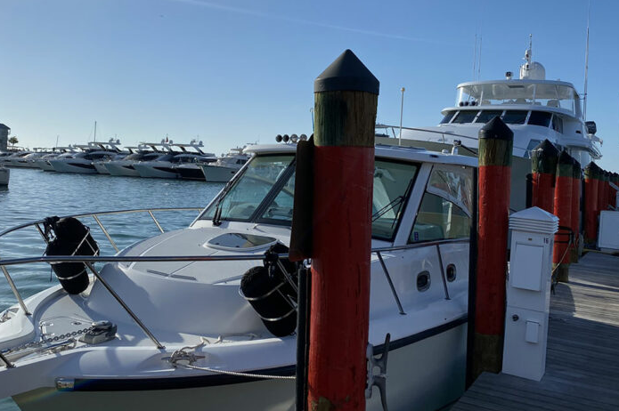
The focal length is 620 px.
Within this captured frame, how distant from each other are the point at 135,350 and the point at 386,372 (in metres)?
1.55

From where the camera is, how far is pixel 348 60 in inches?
112

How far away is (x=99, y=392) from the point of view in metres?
3.38

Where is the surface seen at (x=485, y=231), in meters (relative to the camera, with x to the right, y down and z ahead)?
(1.45, 0.21, 5.19)

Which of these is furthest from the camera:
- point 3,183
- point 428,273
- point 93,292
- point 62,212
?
point 3,183

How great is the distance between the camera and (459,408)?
14.4ft

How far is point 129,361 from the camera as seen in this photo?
346 cm

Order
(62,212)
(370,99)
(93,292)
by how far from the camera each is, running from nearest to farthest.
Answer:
(370,99), (93,292), (62,212)

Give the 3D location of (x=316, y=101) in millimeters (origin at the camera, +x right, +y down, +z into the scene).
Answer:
(32, -477, 2823)

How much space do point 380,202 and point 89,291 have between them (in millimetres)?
2467

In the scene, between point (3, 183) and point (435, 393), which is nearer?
point (435, 393)

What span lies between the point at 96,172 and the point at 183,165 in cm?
1064

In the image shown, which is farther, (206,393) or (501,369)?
(501,369)

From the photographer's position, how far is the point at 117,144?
7399 centimetres

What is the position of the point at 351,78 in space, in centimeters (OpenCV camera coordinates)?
(19, -57, 275)

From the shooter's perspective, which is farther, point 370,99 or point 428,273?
point 428,273

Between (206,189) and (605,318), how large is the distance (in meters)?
38.7

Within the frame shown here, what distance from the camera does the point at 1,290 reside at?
29.5 ft

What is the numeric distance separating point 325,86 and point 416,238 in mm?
2639

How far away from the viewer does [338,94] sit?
276cm

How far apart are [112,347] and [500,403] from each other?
274 centimetres

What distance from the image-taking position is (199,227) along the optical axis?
5.63m

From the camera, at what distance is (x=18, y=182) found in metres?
41.8
